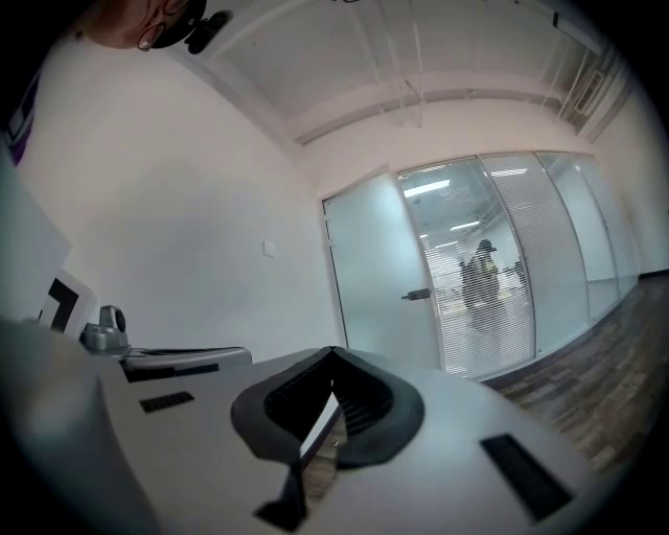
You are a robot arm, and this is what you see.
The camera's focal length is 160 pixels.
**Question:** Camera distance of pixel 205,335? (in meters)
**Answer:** The depth is 0.475 m.

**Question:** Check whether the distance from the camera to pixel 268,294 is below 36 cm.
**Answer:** no

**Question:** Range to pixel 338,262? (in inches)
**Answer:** Its depth is about 67.5 in.

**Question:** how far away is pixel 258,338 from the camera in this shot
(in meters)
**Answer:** It's 0.708 m away.

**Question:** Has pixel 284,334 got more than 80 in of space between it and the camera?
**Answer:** no

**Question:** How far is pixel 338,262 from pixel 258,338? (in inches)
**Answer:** Around 45.8 in.

